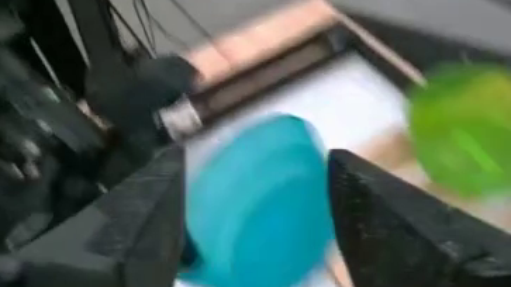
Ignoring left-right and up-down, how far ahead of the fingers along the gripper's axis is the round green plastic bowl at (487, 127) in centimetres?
27.9
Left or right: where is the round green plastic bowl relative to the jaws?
right
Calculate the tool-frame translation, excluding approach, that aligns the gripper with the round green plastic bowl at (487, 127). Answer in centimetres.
23.4 right and 12.1 down
